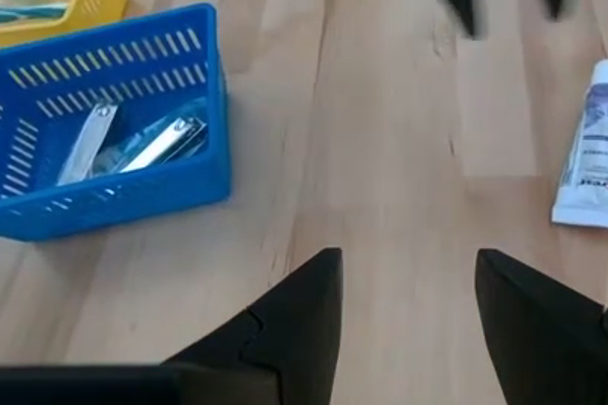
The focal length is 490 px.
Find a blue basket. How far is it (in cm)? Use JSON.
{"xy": [142, 62], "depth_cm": 30.2}
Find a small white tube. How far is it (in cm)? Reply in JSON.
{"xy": [593, 187], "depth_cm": 24.5}
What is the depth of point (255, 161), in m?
0.294
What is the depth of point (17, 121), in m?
0.303
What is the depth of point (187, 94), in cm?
32.2
